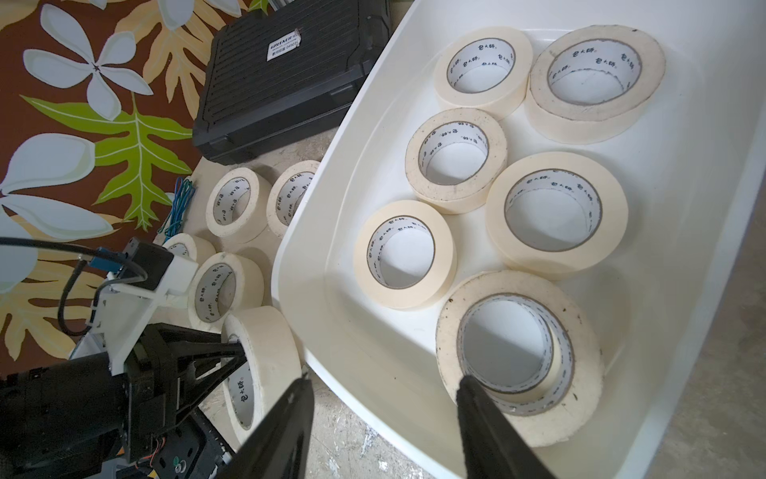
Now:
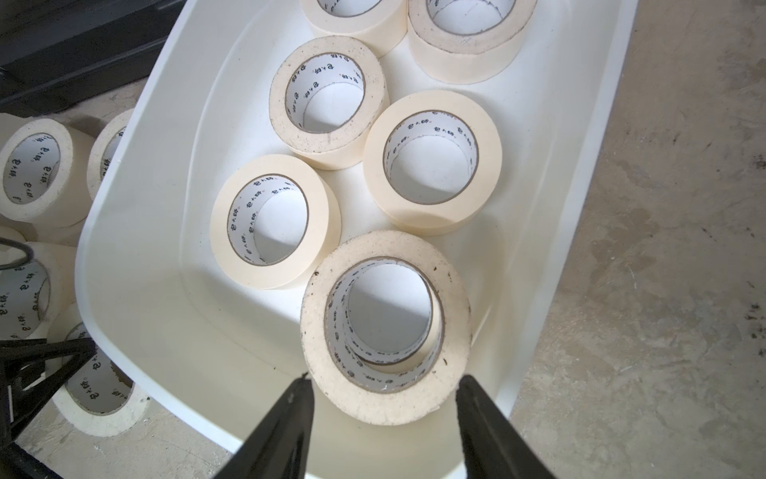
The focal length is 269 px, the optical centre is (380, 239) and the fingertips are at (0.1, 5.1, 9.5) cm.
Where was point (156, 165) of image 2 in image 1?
[324, 204]
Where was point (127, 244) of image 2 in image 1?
[300, 260]
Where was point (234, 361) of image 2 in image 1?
[365, 365]
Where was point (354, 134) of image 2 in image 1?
[478, 187]
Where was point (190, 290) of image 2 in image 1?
[329, 301]
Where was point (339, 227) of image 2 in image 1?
[456, 264]
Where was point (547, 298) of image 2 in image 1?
[692, 353]
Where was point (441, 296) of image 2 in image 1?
[570, 335]
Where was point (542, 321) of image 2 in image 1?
[687, 375]
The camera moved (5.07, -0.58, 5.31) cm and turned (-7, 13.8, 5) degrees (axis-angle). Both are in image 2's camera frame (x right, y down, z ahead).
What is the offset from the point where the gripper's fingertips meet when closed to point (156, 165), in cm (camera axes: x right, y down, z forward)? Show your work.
In image 1: (324, 204)
Lens distortion: small
Without the rotation = (324, 204) rotated by (7, -13.8, -5) degrees = (244, 174)
Disparity in x = 244 - 156 = 88 px
Pixels from centre = 244 - 380 = -136 px
Depth = (focal length * move right - pixels from centre * move ahead) / disparity = (269 * 5.07 - (-136) * 5.31) / 88 = (1363.83 - (-722.16)) / 88 = 2085.99 / 88 = 23.7 cm
Right of the camera: about -19.8 cm
Down from the camera: about -6.1 cm
Offset = (right, down, depth) - fingertips = (-19.8, -6.1, 23.7) - (0.1, 5.1, 9.5) = (-19.9, -11.2, 14.2) cm
Would closing now pinch that exact spot? no
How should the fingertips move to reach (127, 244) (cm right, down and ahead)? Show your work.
In image 1: (300, 260)
Lens distortion: small
Without the rotation = (300, 260) rotated by (7, -13.8, -5) degrees = (224, 238)
Disparity in x = 224 - 127 = 97 px
Pixels from centre = 224 - 380 = -156 px
Depth = (focal length * move right - pixels from centre * move ahead) / disparity = (269 * 5.07 - (-156) * 5.31) / 97 = (1363.83 - (-828.36)) / 97 = 2192.19 / 97 = 22.6 cm
Right of the camera = (x - centre x) * depth / focal length = (127 - 380) * 22.6 / 269 = -21.3 cm
Down from the camera = (y - centre y) * depth / focal length = (244 - 239) * 22.6 / 269 = 0.4 cm
Offset = (right, down, depth) - fingertips = (-21.3, 0.4, 22.6) - (0.1, 5.1, 9.5) = (-21.4, -4.7, 13.1) cm
Would closing now pinch that exact spot? no
